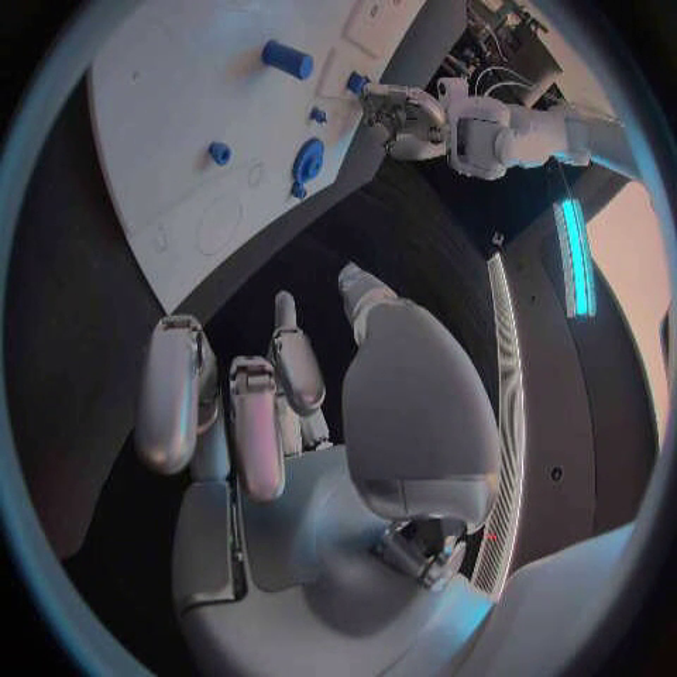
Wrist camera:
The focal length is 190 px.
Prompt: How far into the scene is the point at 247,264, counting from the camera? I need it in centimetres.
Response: 31.6 centimetres

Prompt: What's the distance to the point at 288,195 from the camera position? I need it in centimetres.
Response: 26.9 centimetres

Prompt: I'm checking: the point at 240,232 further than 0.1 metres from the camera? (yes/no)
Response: yes

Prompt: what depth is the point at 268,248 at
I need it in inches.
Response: 14.0 inches

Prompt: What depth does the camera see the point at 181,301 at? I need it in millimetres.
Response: 188 millimetres

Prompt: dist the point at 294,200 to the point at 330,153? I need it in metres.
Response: 0.102 metres

